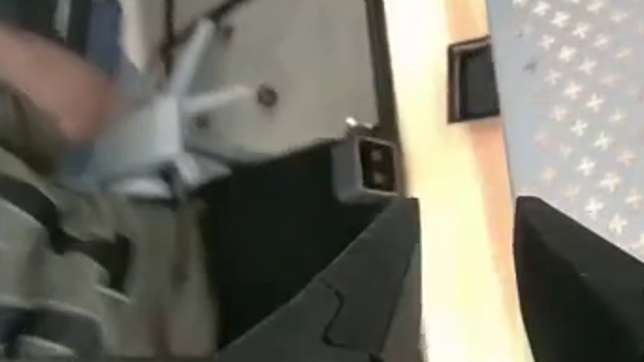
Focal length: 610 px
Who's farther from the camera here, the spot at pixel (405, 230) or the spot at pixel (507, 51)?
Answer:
the spot at pixel (507, 51)
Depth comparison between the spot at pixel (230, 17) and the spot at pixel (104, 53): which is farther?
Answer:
That would be the spot at pixel (230, 17).
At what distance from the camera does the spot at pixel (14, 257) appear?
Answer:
Approximately 791 millimeters.
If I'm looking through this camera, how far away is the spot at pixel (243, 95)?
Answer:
It's roughly 2013 millimeters from the lens.
